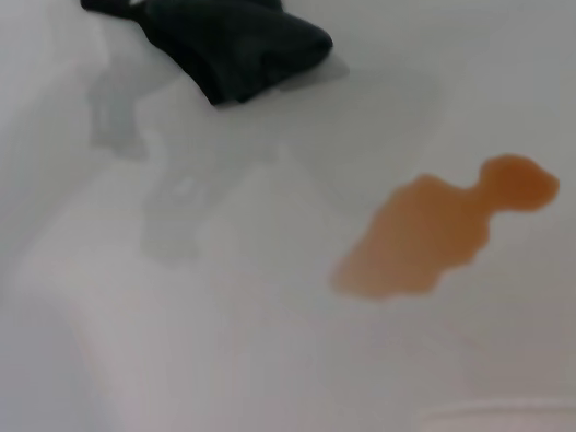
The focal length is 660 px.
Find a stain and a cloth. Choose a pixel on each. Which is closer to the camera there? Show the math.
Stain: pixel (428, 230), depth ≈ 32.8 cm
Cloth: pixel (224, 26), depth ≈ 38.9 cm
Comparison: 32.8 < 38.9
Closer to the camera: stain
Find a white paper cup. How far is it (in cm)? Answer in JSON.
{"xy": [498, 415], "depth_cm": 27.4}
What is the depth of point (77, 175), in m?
0.369
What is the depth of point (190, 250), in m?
0.333
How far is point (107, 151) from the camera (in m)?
0.377
